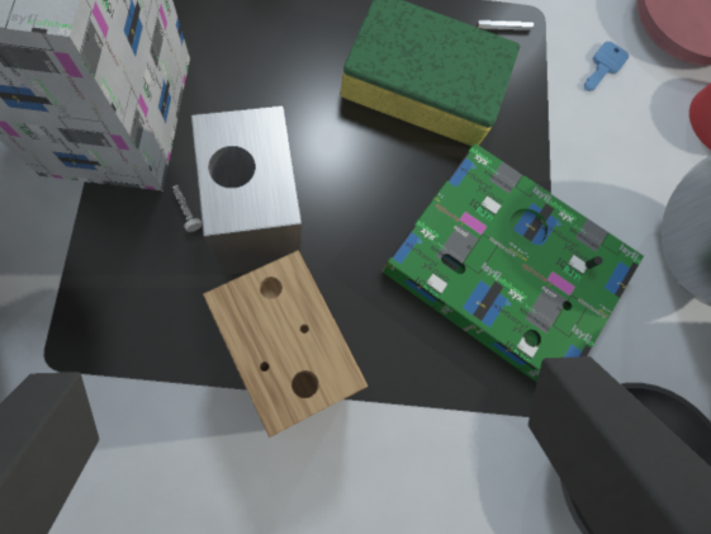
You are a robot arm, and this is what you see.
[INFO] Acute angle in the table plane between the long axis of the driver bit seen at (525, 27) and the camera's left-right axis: 2°
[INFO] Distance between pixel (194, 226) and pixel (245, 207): 7.1 cm
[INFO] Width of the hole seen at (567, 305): 0.6 cm
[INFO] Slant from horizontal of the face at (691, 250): 90°
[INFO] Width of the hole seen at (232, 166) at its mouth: 2.2 cm
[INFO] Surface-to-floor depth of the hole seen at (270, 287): 0.7 cm
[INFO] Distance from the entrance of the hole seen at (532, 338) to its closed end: 0.5 cm
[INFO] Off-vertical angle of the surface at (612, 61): 89°
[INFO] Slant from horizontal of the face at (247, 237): 90°
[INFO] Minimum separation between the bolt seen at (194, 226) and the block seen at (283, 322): 5.6 cm
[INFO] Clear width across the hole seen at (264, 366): 0.4 cm
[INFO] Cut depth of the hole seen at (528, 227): 0.3 cm
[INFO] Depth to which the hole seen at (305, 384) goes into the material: 1.7 cm
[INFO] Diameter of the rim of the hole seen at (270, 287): 1.0 cm
